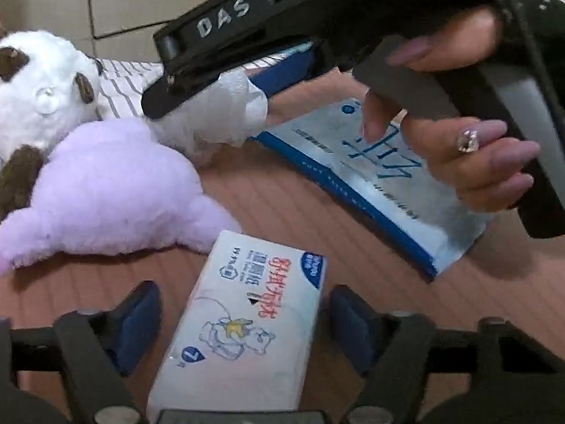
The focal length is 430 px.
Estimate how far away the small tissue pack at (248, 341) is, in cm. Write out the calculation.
True span ~ 4.3 cm
Opposite edges: (178, 323), (309, 358)
Span in the image = sqrt((309 - 178)**2 + (358 - 323)**2) = 136 px
Depth = focal length * true span / span in the image = 430 * 4.3 / 136 = 13.6 cm
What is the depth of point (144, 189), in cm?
17.5
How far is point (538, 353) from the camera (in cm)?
6.9
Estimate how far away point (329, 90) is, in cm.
33.6
